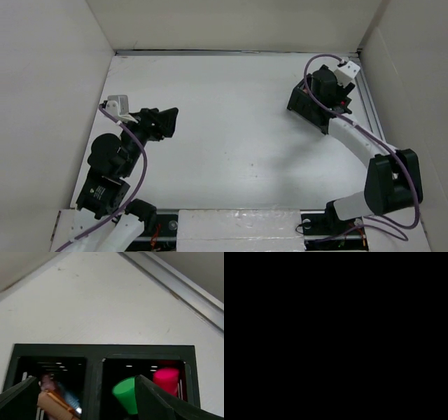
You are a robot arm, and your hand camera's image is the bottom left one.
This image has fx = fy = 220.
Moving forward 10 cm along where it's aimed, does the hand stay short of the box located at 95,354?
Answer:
no
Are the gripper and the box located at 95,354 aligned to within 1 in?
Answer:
no
